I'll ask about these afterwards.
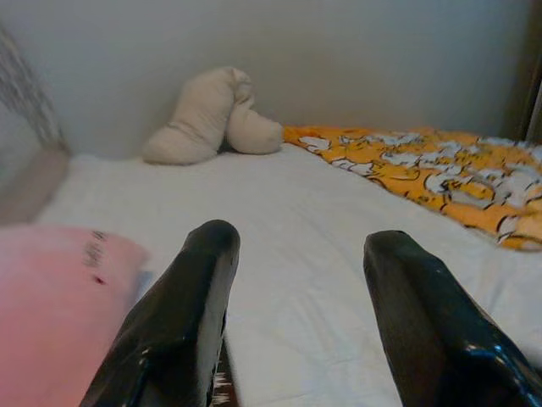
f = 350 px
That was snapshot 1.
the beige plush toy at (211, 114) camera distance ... 1067 mm.
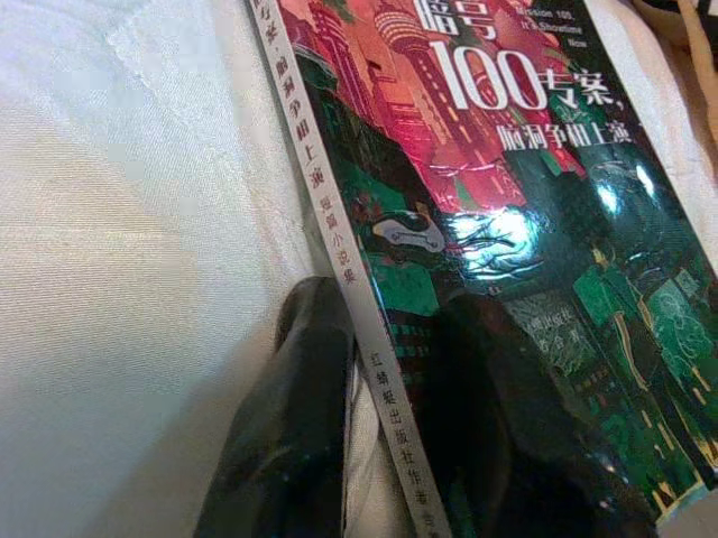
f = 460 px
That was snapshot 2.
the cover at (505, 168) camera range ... 121 mm.
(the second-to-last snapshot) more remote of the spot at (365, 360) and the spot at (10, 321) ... The spot at (365, 360).
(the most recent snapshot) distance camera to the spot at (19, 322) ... 74 mm.
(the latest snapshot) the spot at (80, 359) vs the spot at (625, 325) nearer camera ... The spot at (80, 359).
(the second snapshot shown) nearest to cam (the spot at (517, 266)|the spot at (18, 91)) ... The spot at (18, 91).
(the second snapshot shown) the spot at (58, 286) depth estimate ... 77 mm.
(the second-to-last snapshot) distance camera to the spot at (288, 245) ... 579 mm.
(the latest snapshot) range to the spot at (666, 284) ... 135 mm.
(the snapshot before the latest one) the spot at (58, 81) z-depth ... 1004 mm.
